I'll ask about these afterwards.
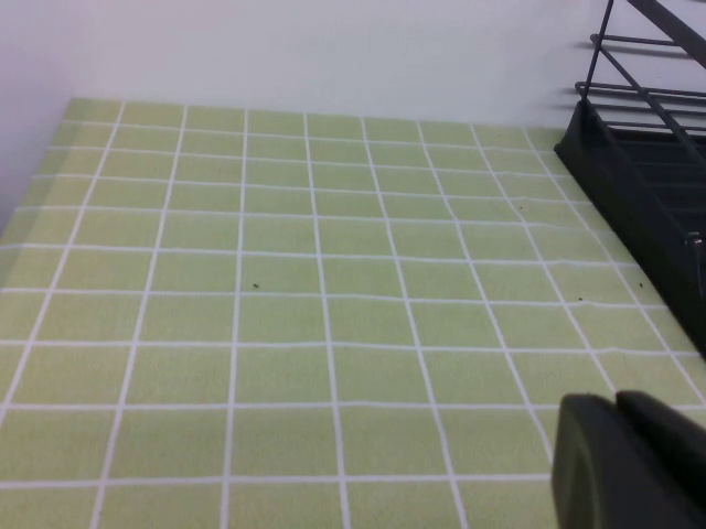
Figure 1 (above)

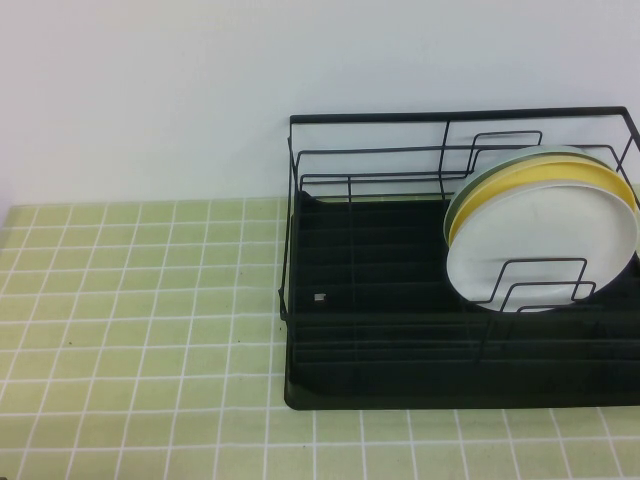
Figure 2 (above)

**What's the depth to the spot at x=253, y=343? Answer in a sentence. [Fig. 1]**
In camera coordinates, the spot at x=253, y=343 has a depth of 0.333 m.

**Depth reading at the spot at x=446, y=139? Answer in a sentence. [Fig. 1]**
The distance between the lens and the spot at x=446, y=139 is 0.541 m.

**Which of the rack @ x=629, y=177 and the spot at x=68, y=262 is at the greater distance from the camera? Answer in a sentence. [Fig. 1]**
From the camera's viewpoint, the farther of the rack @ x=629, y=177 and the spot at x=68, y=262 is the rack @ x=629, y=177.

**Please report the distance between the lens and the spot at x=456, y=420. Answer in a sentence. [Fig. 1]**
Looking through the camera, the spot at x=456, y=420 is about 0.310 m away.

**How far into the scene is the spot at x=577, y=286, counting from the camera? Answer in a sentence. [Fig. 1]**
The spot at x=577, y=286 sits 0.405 m from the camera.

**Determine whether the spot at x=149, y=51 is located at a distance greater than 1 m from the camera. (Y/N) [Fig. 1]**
N

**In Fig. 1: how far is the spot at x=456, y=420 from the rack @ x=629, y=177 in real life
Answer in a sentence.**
The distance of the rack @ x=629, y=177 from the spot at x=456, y=420 is about 0.255 m.

